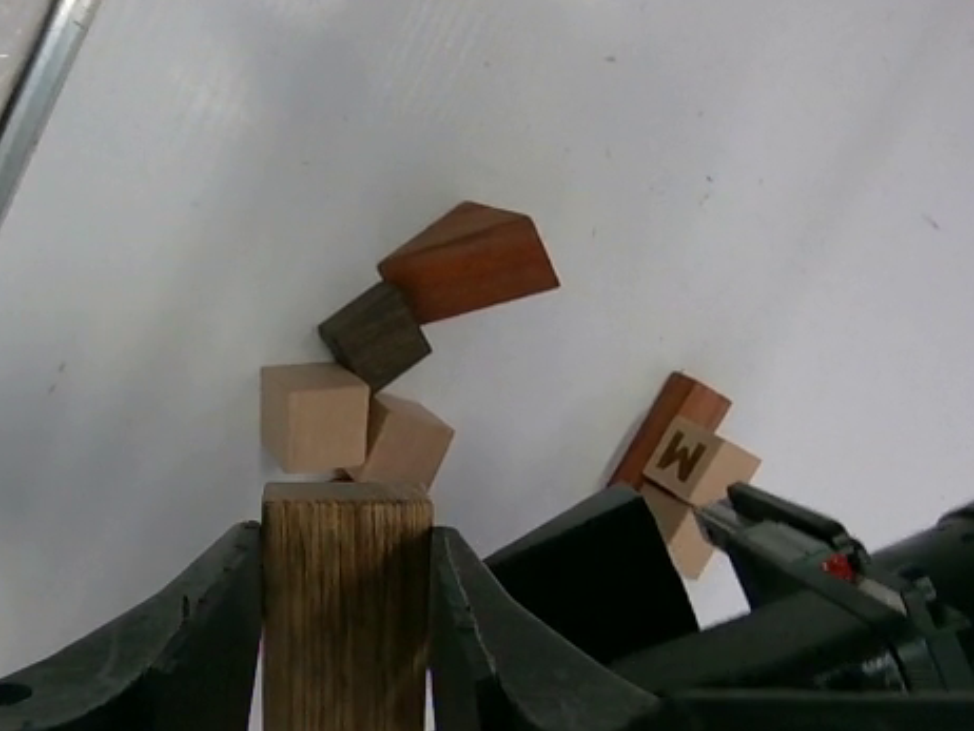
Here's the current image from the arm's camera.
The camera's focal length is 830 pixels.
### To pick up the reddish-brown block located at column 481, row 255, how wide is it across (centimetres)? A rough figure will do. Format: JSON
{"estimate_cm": 4}

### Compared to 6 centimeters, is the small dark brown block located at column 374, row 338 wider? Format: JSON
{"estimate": false}

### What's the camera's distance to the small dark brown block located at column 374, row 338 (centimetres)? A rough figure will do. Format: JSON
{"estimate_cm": 29}

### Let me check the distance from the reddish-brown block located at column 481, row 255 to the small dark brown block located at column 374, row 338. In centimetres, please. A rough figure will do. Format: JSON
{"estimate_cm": 5}

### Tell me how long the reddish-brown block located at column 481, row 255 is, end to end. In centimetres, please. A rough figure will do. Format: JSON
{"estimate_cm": 6}

